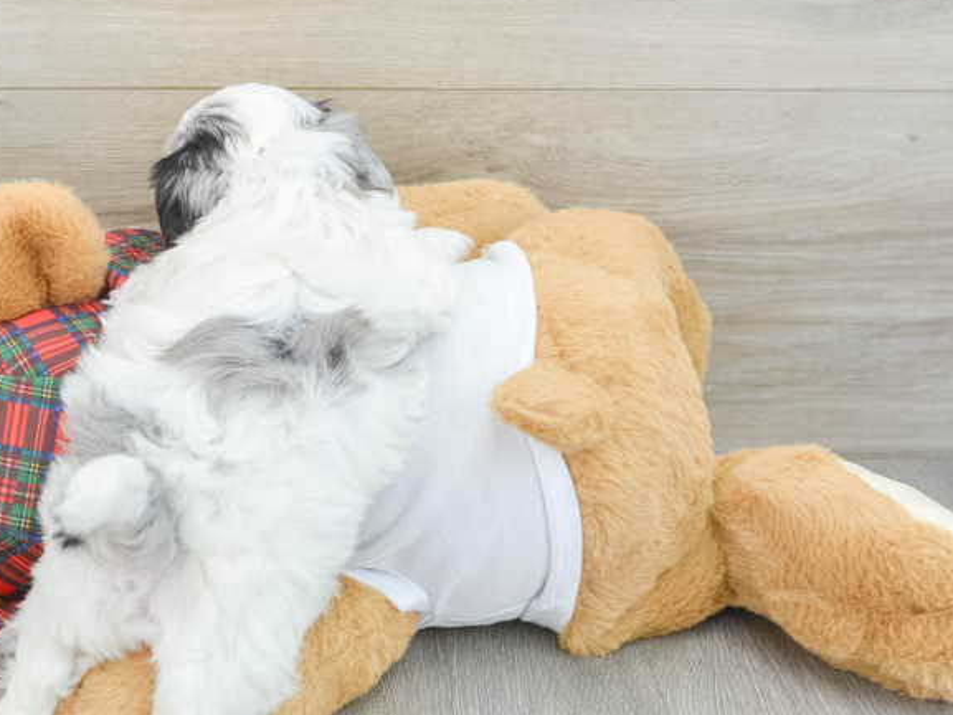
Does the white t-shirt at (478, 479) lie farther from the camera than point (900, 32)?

Nope

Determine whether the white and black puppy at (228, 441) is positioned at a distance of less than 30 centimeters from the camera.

Nope

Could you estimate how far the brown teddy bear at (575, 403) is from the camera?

58.2 centimeters

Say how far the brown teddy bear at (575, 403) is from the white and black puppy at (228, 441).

14.5 centimeters

